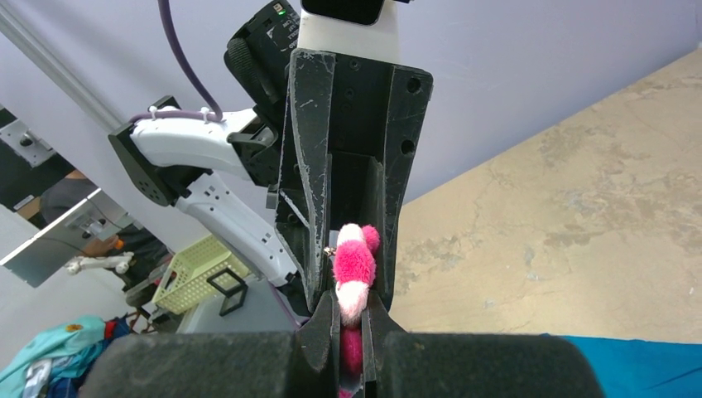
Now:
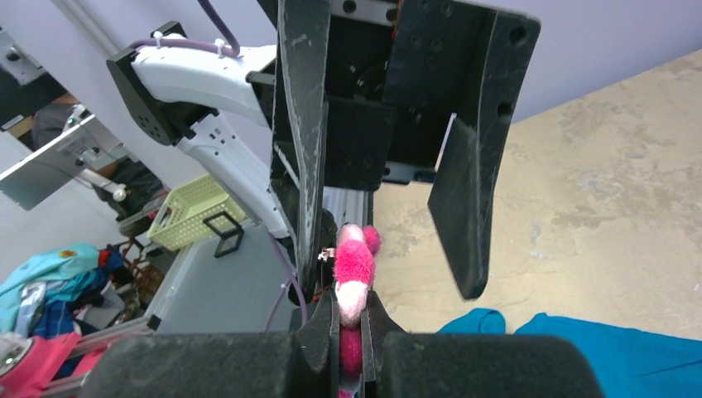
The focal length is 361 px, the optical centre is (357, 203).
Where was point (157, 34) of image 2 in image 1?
[152, 108]
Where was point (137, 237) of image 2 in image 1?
[144, 306]
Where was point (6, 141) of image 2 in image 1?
[15, 221]
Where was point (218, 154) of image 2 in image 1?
[214, 210]
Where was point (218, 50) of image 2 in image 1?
[204, 116]
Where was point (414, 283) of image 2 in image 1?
[417, 320]
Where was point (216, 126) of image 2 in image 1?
[210, 184]
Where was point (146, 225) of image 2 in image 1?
[152, 292]
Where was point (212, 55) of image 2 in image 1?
[199, 122]
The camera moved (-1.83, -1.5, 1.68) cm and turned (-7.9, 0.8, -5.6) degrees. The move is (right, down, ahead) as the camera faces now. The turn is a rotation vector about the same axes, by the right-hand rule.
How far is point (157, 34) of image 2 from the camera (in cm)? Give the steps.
In image 1: (152, 108)
Lens distortion: small
With the camera's turn undone = (152, 108) rotated by (7.9, -0.8, 5.6) degrees = (148, 30)
Parallax in x = 148 − 157 = -9 px, too small to triangulate
Estimated depth ≈ 40.1 cm
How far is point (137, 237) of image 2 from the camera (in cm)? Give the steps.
In image 1: (144, 306)
Lens distortion: small
With the camera's turn undone = (144, 306) rotated by (7.9, -0.8, 5.6) degrees = (136, 234)
Parallax in y = 234 − 237 = -3 px, too small to triangulate
Estimated depth ≈ 171.3 cm
